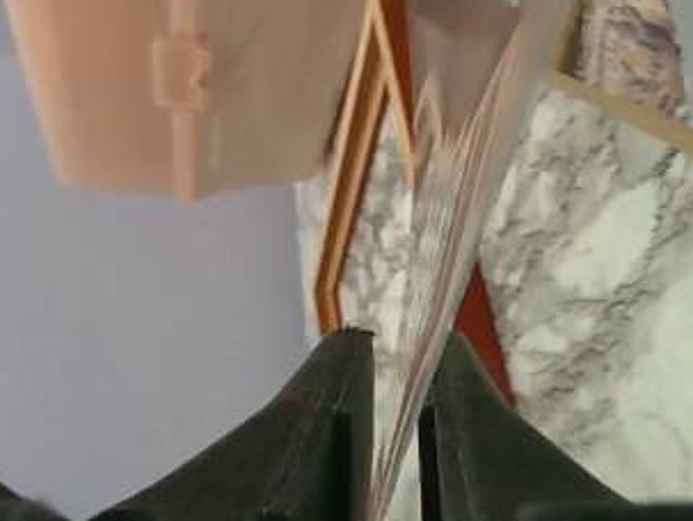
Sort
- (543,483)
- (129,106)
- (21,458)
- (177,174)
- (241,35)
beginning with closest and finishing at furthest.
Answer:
(543,483)
(241,35)
(129,106)
(177,174)
(21,458)

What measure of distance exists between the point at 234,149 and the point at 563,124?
0.415 m

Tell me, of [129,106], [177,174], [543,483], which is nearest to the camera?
[543,483]

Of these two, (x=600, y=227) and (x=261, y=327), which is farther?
(x=261, y=327)

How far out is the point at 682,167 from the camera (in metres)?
0.227

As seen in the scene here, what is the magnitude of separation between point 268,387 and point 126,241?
0.215 metres

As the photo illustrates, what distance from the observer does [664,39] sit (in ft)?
0.747

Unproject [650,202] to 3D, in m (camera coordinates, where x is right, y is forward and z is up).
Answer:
(0.085, 0.243, 0.016)

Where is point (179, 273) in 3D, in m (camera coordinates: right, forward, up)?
(-0.175, 0.973, -0.013)

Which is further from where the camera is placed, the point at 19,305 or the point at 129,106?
the point at 19,305

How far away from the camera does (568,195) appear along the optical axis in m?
0.296

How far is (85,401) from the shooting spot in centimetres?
92.9

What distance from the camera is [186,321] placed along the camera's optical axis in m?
0.962

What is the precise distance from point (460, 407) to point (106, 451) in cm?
87.0

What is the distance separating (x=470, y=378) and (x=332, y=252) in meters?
0.571

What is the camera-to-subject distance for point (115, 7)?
51.1cm

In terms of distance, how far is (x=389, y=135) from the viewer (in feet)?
1.762

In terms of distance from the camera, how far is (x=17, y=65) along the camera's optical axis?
3.289ft

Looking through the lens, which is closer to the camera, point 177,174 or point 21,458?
point 177,174

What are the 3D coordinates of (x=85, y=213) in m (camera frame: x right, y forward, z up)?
(-0.273, 0.975, 0.050)

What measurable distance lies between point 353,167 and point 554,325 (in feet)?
1.019

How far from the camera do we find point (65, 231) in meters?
0.967

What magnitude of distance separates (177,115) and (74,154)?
0.103 meters
